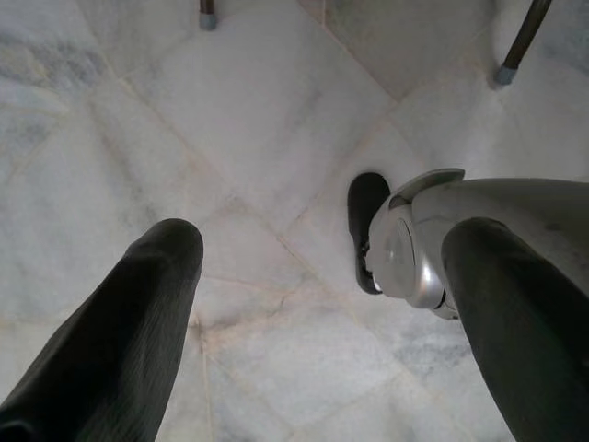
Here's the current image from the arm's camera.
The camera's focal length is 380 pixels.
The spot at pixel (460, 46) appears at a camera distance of 54.7 cm.
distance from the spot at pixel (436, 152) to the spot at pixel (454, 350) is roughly 31.6 cm
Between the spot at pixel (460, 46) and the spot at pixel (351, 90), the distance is 17.1 cm.
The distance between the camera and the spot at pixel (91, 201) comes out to 60.8 cm.
